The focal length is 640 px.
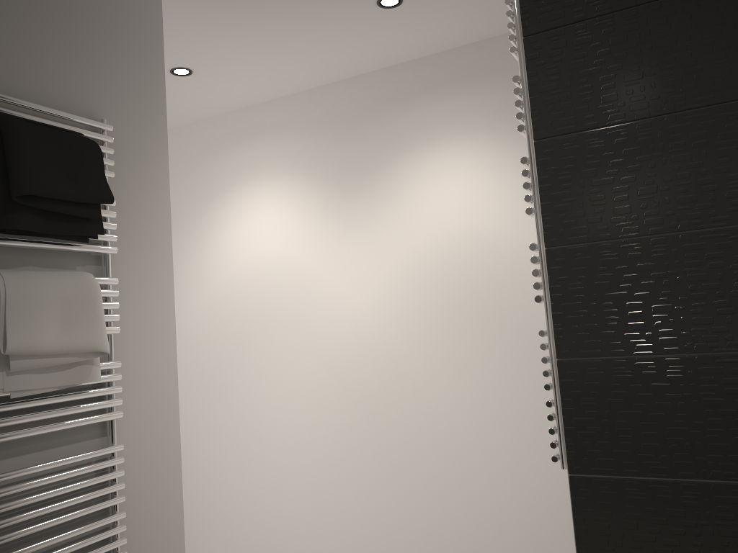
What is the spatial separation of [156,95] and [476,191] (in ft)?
4.91

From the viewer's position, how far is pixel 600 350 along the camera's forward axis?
154 centimetres

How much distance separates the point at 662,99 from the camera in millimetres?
1509

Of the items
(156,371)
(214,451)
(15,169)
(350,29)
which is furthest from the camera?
(214,451)

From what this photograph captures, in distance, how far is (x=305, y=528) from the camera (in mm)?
3300

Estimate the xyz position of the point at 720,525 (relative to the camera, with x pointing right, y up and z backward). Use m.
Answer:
(0.77, -0.59, -1.40)

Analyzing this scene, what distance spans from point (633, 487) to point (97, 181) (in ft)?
5.06

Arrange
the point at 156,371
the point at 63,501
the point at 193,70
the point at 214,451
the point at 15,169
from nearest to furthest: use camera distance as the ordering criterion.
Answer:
the point at 15,169 < the point at 63,501 < the point at 156,371 < the point at 193,70 < the point at 214,451

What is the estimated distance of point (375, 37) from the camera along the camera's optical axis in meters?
2.89

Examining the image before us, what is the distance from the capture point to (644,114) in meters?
1.53

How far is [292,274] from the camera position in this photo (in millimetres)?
3431

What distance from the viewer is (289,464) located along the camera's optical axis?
133 inches

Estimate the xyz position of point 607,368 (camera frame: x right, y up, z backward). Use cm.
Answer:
(57, -27, -153)

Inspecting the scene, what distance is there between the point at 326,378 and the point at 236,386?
1.98 ft

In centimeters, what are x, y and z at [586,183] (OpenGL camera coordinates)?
(54, 18, -158)

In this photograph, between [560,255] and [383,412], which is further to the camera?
[383,412]

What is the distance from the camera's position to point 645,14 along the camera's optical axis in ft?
5.05

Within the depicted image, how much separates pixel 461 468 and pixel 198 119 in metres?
2.46

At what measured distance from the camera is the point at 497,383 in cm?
287

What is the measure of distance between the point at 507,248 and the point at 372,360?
873mm

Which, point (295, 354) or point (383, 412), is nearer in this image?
point (383, 412)

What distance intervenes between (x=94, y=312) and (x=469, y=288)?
175 centimetres

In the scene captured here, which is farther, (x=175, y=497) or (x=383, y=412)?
(x=383, y=412)
